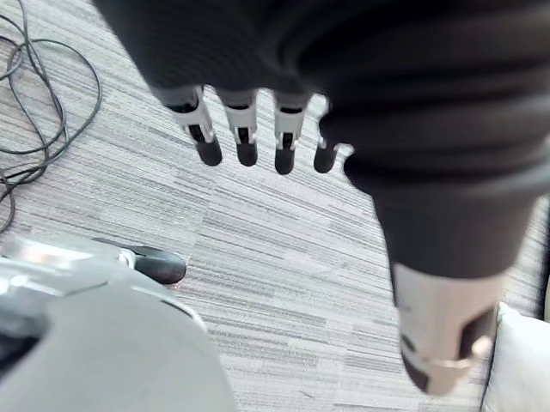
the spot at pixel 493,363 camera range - 0.866 metres.
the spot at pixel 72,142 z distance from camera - 0.501 metres.
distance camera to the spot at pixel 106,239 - 0.516 metres.
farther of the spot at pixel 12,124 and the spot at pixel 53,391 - The spot at pixel 12,124.
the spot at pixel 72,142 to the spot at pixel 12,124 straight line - 0.096 metres.
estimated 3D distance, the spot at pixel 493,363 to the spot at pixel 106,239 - 1.200 metres.
